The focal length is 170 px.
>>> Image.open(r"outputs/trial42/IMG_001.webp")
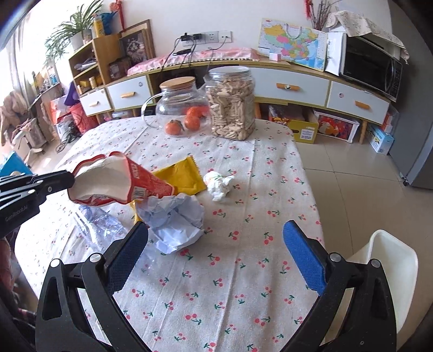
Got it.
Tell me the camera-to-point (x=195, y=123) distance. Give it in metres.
0.385 metres
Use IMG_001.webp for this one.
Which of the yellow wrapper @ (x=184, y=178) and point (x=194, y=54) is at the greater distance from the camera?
Point (x=194, y=54)
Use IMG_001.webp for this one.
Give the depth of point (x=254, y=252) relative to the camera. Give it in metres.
0.192 metres
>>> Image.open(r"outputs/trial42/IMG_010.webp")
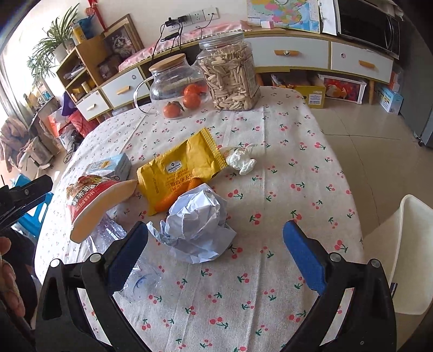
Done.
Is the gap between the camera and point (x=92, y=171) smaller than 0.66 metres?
Yes
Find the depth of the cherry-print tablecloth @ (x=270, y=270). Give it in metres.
0.142 metres
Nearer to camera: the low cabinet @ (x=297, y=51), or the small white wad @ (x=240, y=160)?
The small white wad
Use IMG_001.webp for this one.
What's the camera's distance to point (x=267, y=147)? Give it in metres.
0.331 metres
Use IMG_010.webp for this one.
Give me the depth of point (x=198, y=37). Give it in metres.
0.610 metres
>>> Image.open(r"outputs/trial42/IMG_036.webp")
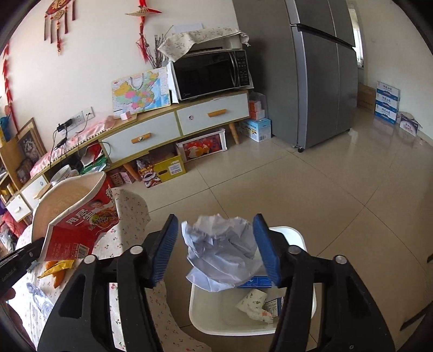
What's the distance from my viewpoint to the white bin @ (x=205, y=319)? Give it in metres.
0.241 metres
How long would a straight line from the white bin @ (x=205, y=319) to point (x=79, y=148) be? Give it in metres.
1.049 metres
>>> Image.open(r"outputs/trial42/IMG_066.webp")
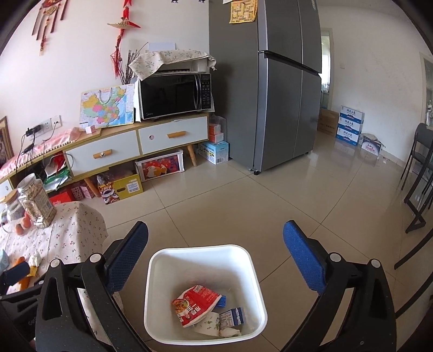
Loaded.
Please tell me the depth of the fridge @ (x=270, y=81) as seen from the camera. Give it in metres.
0.809 metres
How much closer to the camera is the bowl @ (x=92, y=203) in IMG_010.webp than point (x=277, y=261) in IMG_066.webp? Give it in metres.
0.414 metres
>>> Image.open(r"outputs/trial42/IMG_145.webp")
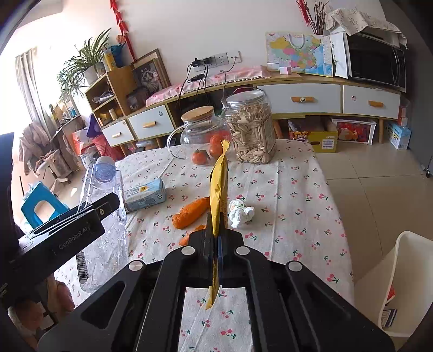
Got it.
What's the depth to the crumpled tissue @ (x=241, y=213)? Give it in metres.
0.253 metres
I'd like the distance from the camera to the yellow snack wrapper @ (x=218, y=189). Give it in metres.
0.113 metres
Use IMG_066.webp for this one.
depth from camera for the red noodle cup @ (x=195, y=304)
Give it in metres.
0.358 metres
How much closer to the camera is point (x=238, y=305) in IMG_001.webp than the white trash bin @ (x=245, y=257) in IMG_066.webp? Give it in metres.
0.192 metres
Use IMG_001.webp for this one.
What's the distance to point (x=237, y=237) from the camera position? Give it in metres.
0.209 metres
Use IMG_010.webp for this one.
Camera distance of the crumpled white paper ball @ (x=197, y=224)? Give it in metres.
0.138 metres
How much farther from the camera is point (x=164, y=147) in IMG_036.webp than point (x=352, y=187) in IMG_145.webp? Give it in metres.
0.596 metres
